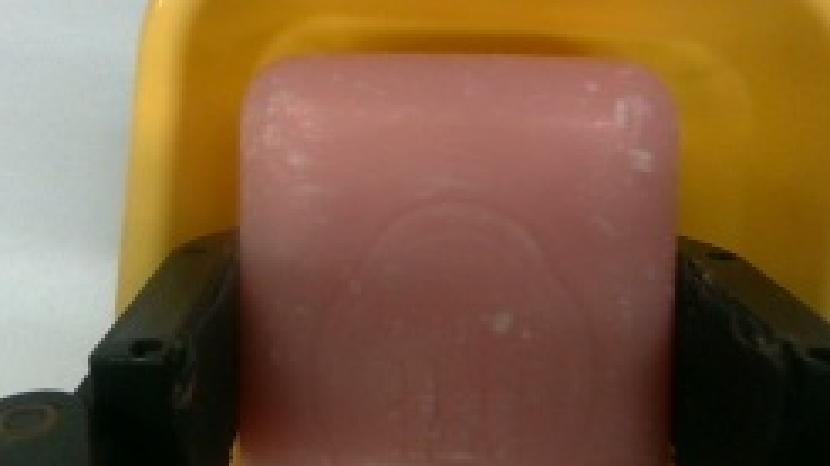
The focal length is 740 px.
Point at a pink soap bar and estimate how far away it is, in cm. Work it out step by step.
Pixel: (457, 177)
Opposite edges: (244, 356), (669, 356)
Span in pixels = 669 - 244 = 425 px
Actual span ~ 4.5 cm
Distance = focal length * actual span / span in pixels = 740 * 4.5 / 425 = 7.8 cm
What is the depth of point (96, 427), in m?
0.066
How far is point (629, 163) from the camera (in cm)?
7.3
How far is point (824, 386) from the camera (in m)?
0.064
